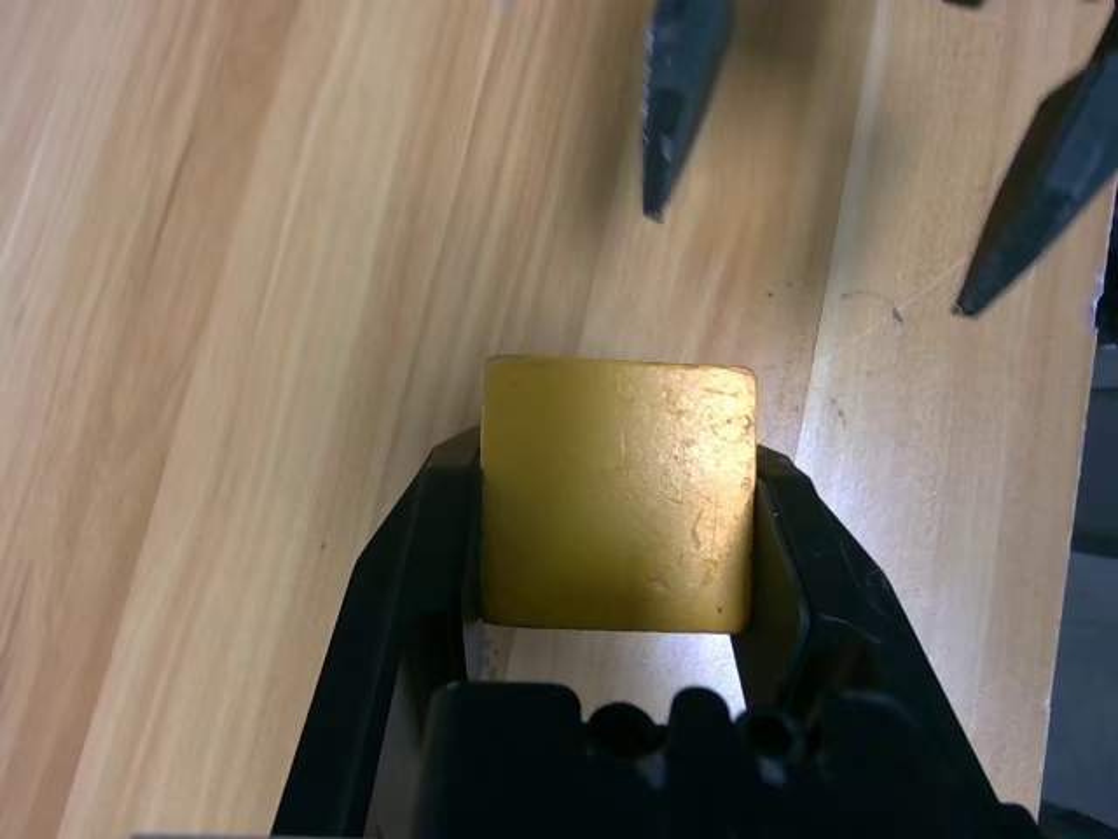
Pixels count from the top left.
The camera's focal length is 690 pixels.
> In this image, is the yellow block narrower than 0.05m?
Yes
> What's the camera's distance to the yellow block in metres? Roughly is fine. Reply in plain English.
I'd estimate 0.10m.
